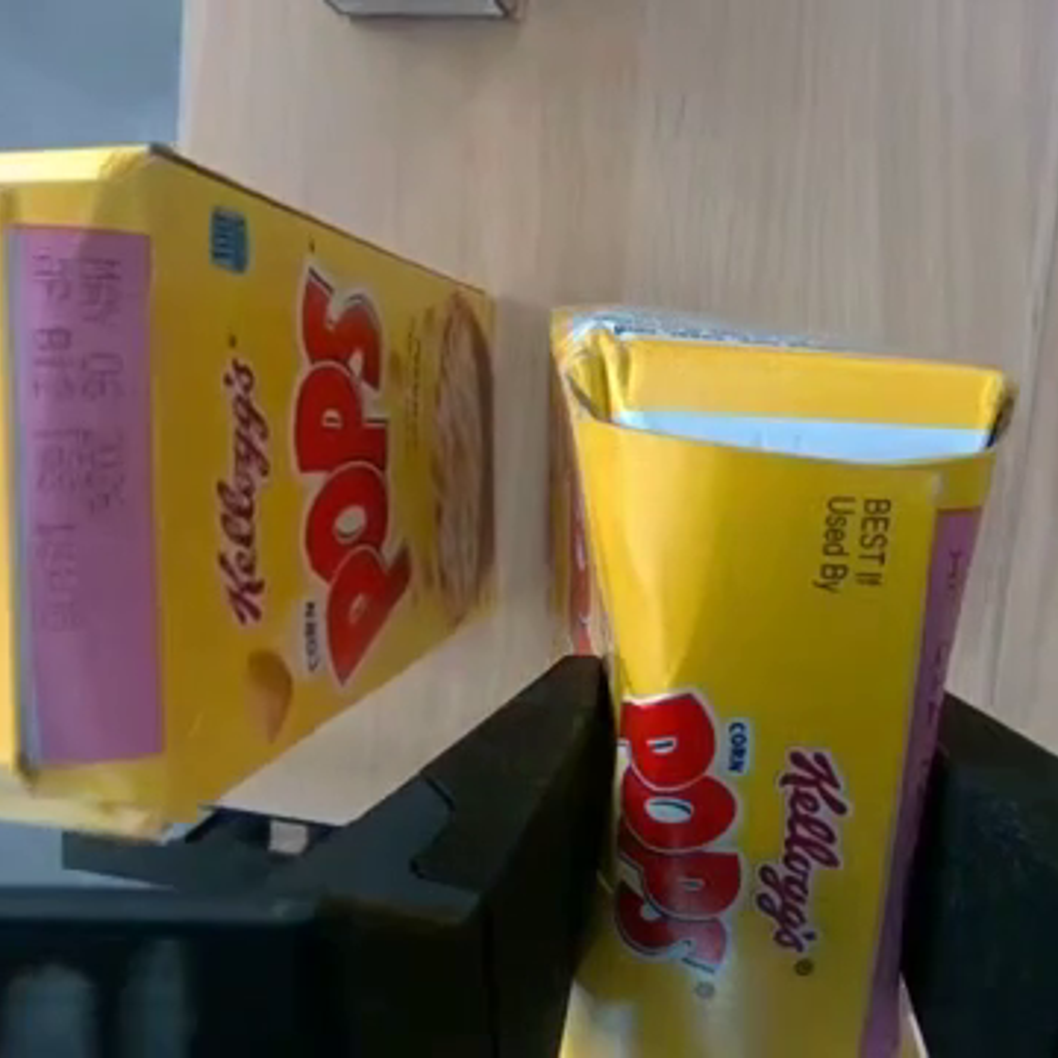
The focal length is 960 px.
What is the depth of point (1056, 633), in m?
0.343
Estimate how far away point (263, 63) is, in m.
0.211
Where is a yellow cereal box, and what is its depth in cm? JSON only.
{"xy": [157, 407], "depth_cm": 9.7}
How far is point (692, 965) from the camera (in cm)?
8.1
